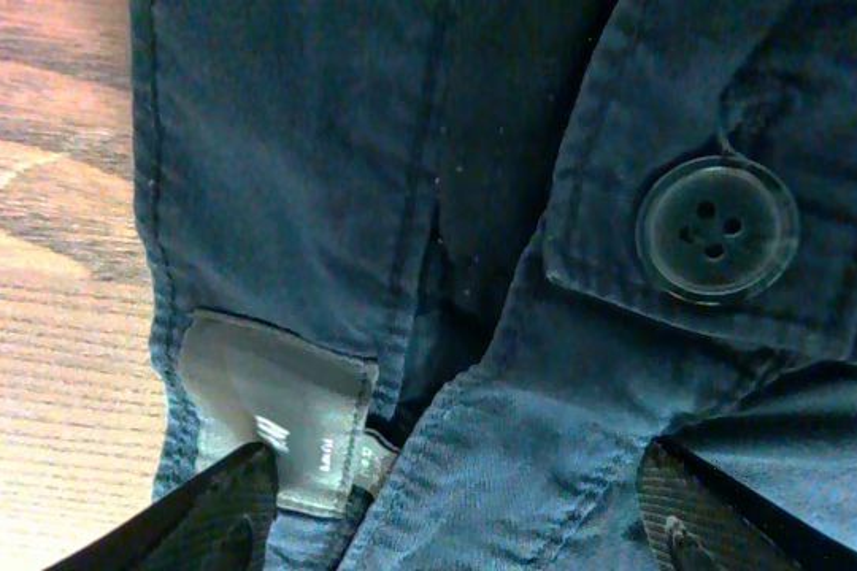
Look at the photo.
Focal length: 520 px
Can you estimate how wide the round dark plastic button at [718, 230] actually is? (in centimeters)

2.1 centimeters

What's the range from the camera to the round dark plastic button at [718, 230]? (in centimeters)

6.9 centimeters

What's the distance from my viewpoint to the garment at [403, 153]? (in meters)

0.070 meters

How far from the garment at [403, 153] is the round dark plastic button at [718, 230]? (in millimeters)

44 millimeters

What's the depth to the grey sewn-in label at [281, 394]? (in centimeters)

8.7 centimeters

